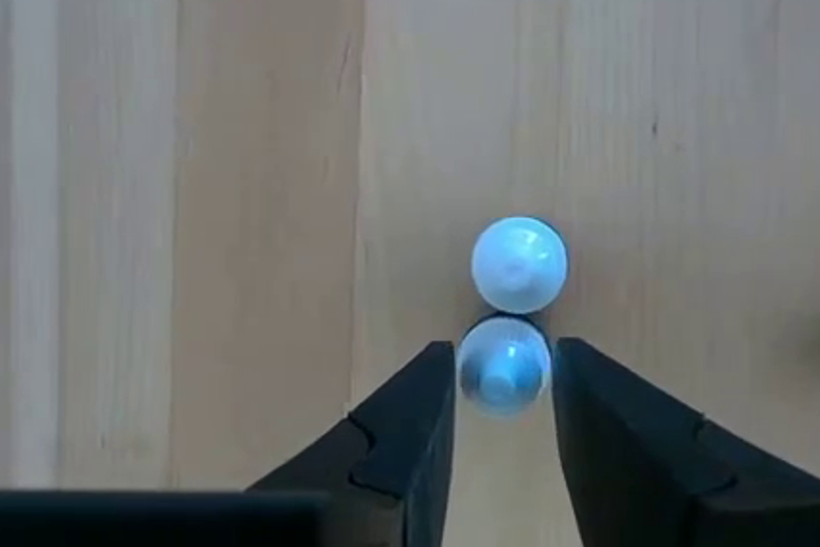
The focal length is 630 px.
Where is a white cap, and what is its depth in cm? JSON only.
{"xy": [520, 266], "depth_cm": 11.5}
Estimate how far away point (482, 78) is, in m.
0.14
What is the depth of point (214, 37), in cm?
14.9
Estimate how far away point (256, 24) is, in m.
0.15
